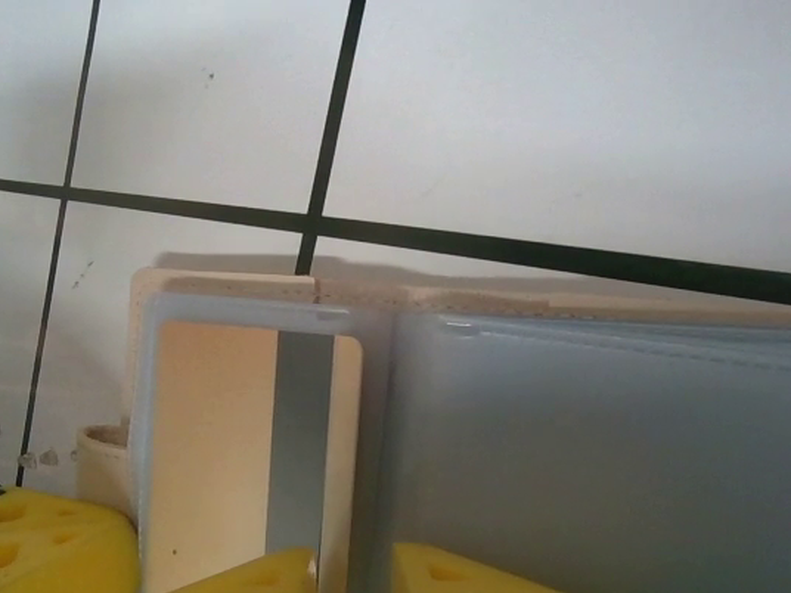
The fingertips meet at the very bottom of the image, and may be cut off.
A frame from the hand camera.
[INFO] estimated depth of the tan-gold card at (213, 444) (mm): 117
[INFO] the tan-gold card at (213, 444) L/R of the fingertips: left
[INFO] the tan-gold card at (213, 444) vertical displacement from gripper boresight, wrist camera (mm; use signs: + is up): +5
